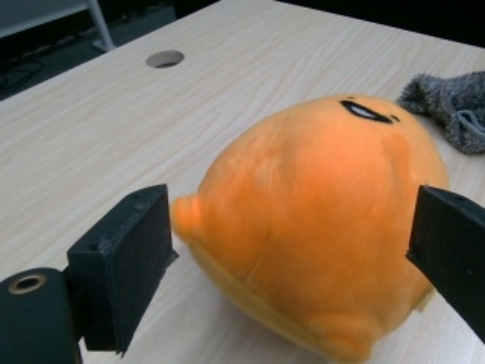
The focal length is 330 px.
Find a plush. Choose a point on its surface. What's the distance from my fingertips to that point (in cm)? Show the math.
Where the fingertips would meet: at (290, 204), depth: about 11.4 cm
Plush: at (320, 228), depth: about 11.9 cm
Ahead = object depth - fingertip depth = 11.9 - 11.4 = 0.5 cm
Right of the fingertips: about 1.1 cm
Down from the fingertips: about 0.9 cm
Straight-line distance = sqrt(ahead^2 + right^2 + down^2) = sqrt(0.5^2 + 1.1^2 + 0.9^2) = 1.5 cm
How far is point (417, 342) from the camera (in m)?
0.187
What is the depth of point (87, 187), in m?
0.279
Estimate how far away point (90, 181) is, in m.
0.284
